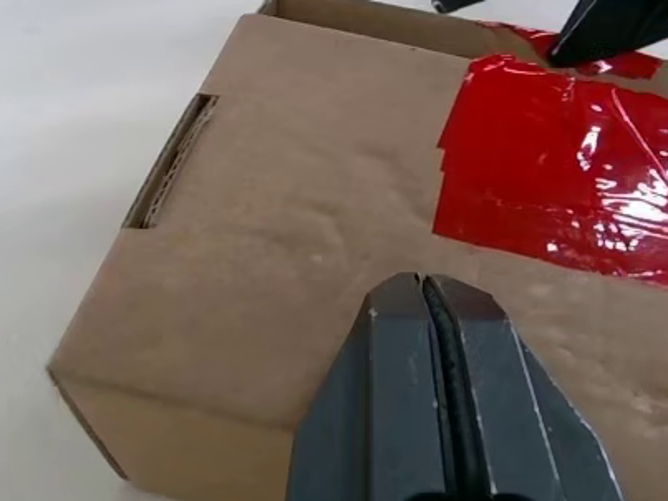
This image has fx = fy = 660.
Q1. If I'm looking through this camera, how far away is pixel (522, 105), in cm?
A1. That's 13.1 cm.

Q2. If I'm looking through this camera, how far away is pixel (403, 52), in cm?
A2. That's 14.3 cm.

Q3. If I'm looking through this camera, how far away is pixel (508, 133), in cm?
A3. That's 12.7 cm.

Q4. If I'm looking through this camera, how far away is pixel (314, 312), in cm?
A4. That's 10.3 cm.

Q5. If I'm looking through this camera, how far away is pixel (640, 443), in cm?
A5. That's 8.9 cm.

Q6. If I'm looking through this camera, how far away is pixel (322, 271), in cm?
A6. That's 10.8 cm.

